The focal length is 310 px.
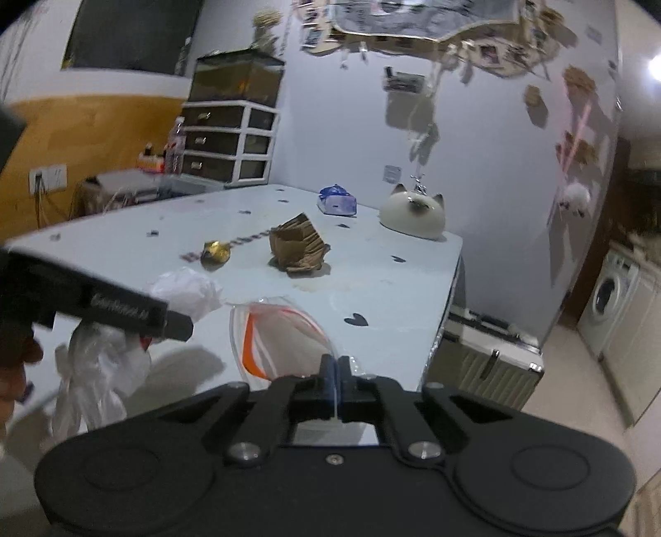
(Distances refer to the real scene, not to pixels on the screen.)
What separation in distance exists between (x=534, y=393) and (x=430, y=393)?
5.920 feet

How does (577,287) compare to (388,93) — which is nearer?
(388,93)

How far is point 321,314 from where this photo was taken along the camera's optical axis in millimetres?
356

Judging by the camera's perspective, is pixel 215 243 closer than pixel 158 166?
Yes

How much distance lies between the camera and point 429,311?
1.348ft

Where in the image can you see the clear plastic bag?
[285, 335]

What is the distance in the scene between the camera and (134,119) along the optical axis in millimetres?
949

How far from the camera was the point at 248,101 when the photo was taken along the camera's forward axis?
0.849 metres

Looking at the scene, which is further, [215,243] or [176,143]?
[176,143]

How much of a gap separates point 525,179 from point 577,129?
25.6 cm

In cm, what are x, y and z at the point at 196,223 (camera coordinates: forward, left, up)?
(57.1, 28.5, 13.0)

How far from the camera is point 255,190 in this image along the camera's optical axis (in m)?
0.956

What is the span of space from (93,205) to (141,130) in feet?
1.448

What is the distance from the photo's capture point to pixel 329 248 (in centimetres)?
45.9

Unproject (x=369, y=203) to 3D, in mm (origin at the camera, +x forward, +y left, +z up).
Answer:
(1007, -110, 280)

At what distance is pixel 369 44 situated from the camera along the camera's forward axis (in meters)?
0.796

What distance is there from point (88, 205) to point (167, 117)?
0.568 metres

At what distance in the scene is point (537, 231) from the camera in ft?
2.584
